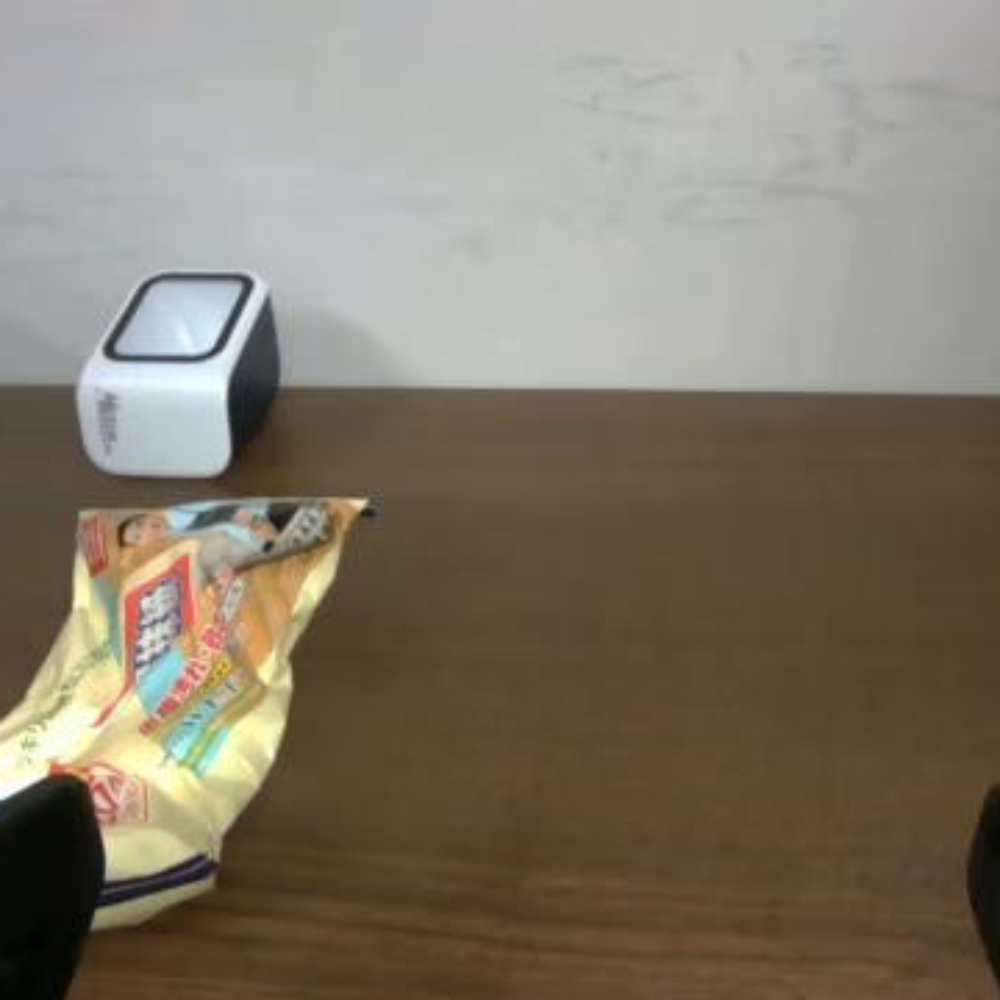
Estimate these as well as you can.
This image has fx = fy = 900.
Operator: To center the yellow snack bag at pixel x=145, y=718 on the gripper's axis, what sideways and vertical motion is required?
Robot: 134 mm to the left, then 126 mm down
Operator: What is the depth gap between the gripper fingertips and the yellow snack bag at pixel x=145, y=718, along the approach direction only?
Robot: approximately 177 mm
